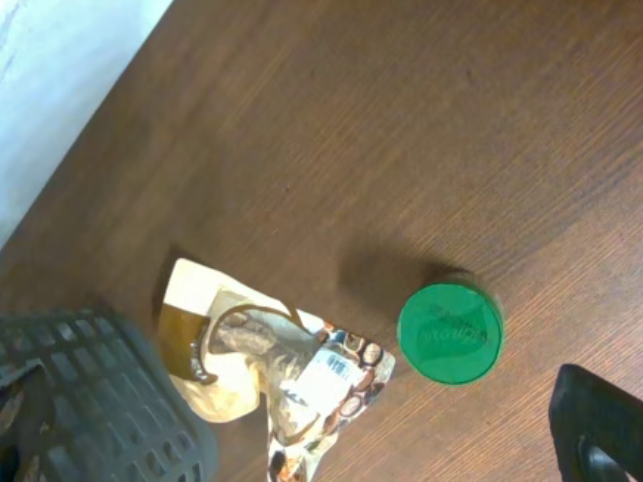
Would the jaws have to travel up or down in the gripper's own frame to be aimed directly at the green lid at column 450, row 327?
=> down
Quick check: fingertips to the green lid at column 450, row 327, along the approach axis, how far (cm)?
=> 17.7
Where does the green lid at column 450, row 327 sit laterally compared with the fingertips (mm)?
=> right by 91
